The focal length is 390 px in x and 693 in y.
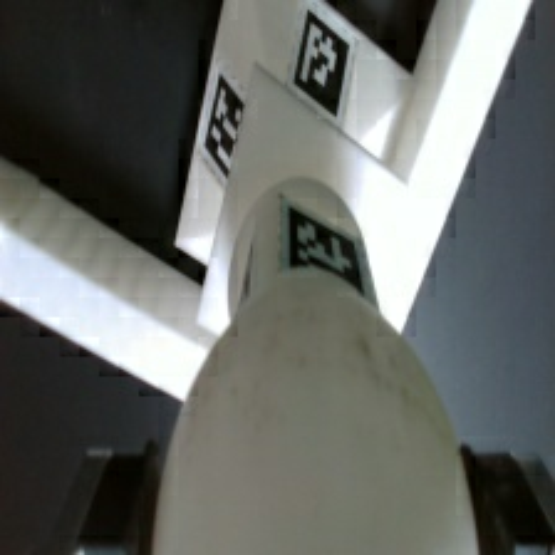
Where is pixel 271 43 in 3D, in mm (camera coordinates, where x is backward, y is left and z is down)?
(-158, 4, -52)

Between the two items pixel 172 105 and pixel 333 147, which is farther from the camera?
pixel 172 105

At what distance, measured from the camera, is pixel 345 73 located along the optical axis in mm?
165

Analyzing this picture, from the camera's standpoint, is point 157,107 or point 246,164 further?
point 157,107

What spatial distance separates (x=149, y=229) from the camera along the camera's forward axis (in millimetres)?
197

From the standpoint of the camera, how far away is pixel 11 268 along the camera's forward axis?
168 mm

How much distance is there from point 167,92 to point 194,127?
0.015m

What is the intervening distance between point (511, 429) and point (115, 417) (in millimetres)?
238

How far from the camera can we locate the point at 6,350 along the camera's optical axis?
211 millimetres

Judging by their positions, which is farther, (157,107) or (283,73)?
(157,107)

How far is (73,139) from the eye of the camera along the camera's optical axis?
184mm

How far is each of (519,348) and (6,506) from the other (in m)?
0.311

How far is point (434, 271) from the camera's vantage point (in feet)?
0.691

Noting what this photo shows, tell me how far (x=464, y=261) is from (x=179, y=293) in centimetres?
15.0

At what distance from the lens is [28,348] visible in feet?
0.694

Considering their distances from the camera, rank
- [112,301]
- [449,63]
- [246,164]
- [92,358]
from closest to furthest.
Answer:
[246,164] < [449,63] < [112,301] < [92,358]

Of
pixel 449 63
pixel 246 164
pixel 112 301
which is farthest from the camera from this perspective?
pixel 112 301

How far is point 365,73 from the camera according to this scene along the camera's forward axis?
0.168 meters

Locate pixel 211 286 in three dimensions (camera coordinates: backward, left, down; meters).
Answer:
(-0.136, 0.024, 0.003)

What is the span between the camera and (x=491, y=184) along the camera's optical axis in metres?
0.199

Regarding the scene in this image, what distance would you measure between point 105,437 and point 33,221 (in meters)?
0.088

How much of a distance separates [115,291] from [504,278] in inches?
7.85

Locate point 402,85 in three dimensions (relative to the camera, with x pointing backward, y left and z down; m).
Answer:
(-0.172, -0.053, -0.046)
